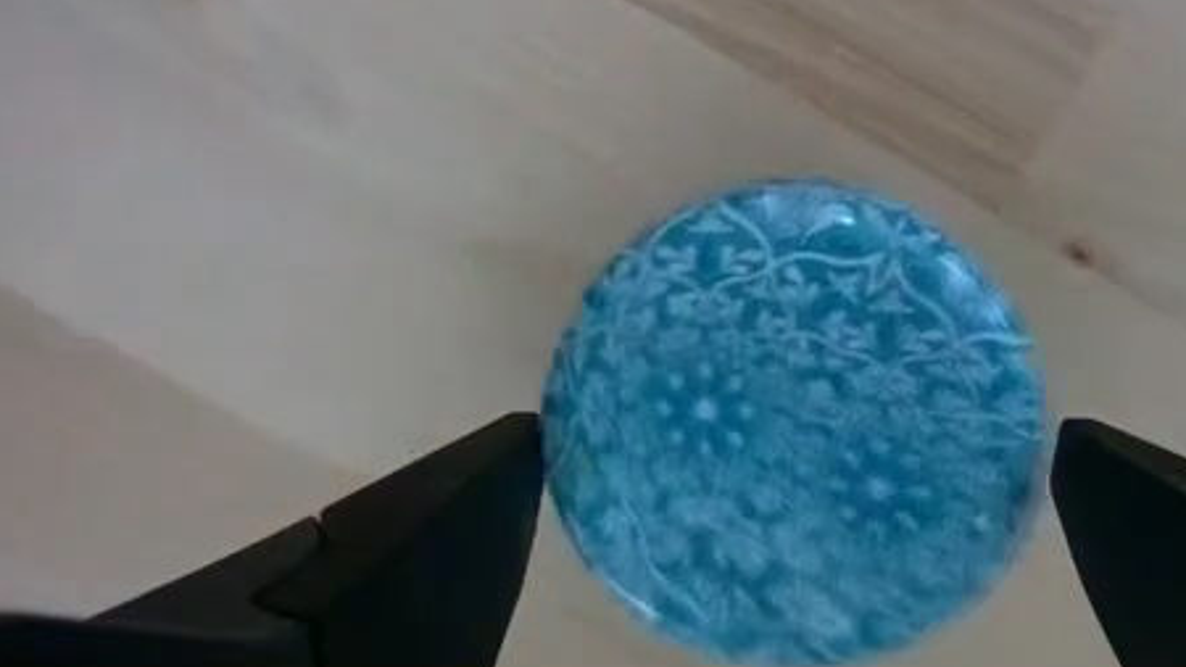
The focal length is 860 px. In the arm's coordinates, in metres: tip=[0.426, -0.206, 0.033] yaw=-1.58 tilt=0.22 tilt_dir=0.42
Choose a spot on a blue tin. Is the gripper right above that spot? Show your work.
Blue tin: pixel (786, 425)
Spot straight below the gripper: (795, 452)
Offset right in the picture: about -0.001 m
Offset up in the picture: about 0.005 m
Picture right, in the arm's axes = (cos(yaw), sin(yaw)) = (cos(-1.58), sin(-1.58)) = (-0.009, -1.000)
Picture up, in the arm's axes = (-sin(yaw), cos(yaw)) = (1.000, -0.009)
Move = offset right * picture right + offset up * picture up = -0.001 * (-0.009, -1.000) + 0.005 * (1.000, -0.009) = (0.005, 0.001) m
New position = tip + move = (0.426, -0.206) + (0.005, 0.001) = (0.431, -0.205) m
Distance to move = sqrt(0.005^2 + 0.001^2) = 0.005 m
Lined up (within 0.02 m)? 0.005 < 0.02, so yes
